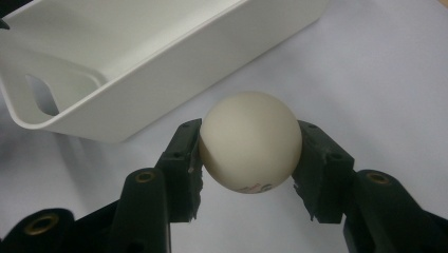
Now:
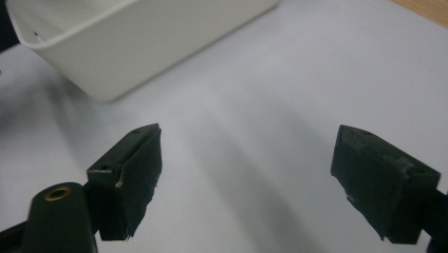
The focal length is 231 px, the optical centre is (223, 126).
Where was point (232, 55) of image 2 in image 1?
[258, 89]
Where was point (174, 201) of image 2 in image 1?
out of view
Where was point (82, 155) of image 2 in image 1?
[94, 201]
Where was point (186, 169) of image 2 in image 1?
[203, 230]
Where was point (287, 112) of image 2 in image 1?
hidden
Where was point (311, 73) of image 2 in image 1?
[348, 123]
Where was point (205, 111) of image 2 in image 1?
hidden
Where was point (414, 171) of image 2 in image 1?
on the gripper
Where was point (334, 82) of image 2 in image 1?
[374, 139]
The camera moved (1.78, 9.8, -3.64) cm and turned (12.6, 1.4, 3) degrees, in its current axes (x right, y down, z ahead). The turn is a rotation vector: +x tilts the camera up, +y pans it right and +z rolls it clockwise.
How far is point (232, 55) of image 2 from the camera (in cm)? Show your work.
Match in image 1: (258, 89)
Lens distortion: small
With the camera's turn undone = (258, 89) rotated by (-12.6, -1.4, -3) degrees = (251, 139)
Shift in y = 139 - 55 = 84 px
Pixels from centre = 139 - 126 = 13 px
Depth = (focal length * move down - pixels from centre * move ahead) / shift = (231 * 9.8 - 13 * (-3.64)) / 84 = (2263.8 - (-47.32)) / 84 = 2311.12 / 84 = 27.5 cm
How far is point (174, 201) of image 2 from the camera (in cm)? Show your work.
Match in image 1: out of view, so can't triangulate
Depth by eye ≈ 20.6 cm
